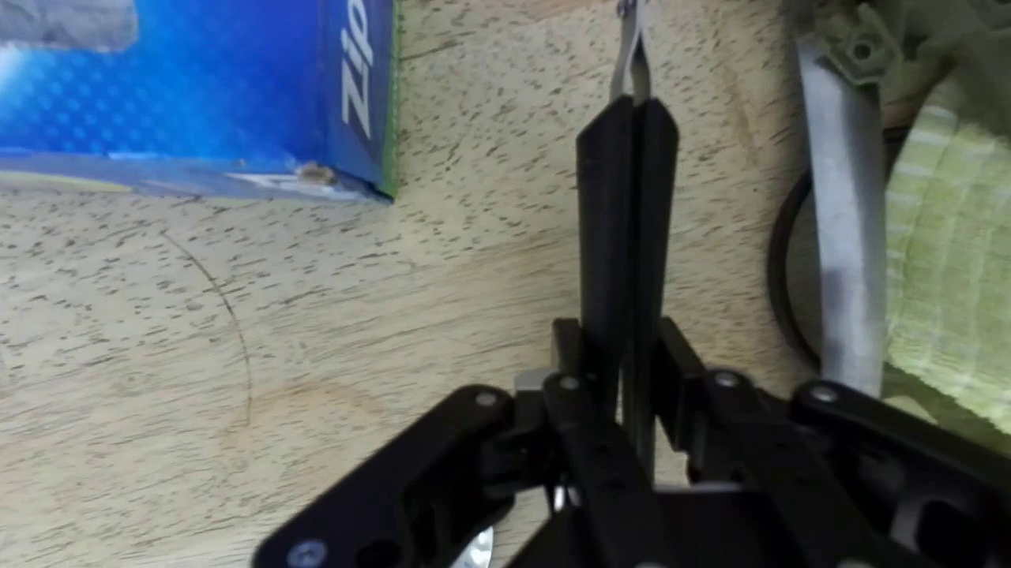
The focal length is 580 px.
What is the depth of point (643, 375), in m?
0.151
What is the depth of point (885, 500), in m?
0.109
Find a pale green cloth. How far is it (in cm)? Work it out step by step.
Position in the image: (949, 186)
Edge pixels: (948, 79), (948, 395)
Size in pixels = 395 − 79 = 316 px
Physical size ≈ 9.8 cm
Depth = focal length × physical size / size in pixels = 580 × 9.8 / 316 = 18.0 cm
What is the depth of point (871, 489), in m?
0.112
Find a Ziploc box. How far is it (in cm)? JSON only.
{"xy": [180, 97], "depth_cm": 10.7}
